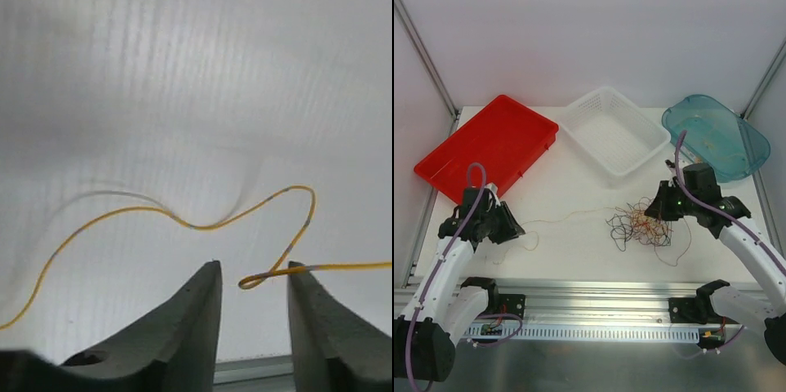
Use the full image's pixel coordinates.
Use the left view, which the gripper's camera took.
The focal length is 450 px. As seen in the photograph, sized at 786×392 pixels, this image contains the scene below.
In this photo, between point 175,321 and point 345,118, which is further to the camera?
point 345,118

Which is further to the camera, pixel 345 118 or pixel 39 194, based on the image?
pixel 345 118

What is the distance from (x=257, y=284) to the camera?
0.259 meters

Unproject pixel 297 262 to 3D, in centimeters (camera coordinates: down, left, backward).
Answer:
(4.0, -5.8, -26.1)

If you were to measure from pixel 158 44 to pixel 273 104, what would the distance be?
0.061 m

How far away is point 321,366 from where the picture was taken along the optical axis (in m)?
0.065

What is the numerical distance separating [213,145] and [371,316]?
7.35 inches

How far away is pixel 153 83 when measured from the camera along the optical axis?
0.194m

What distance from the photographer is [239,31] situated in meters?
0.197

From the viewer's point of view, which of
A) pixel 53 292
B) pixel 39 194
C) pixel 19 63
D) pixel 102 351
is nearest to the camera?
pixel 102 351

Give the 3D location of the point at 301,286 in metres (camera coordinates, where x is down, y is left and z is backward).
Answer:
(0.023, -0.026, -0.112)

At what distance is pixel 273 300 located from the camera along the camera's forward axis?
0.879 feet

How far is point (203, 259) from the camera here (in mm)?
239

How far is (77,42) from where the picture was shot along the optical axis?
0.588 feet

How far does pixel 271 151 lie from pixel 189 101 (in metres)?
0.051

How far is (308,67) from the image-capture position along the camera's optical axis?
0.704 feet

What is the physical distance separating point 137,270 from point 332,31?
0.149m

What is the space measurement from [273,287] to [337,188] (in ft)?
0.228

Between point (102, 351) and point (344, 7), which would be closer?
point (102, 351)

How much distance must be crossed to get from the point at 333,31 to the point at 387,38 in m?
0.034

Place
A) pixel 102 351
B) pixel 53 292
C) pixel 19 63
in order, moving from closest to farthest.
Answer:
pixel 102 351, pixel 19 63, pixel 53 292

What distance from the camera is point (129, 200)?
0.211 meters

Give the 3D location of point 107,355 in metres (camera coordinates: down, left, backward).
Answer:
(0.026, 0.015, -0.074)
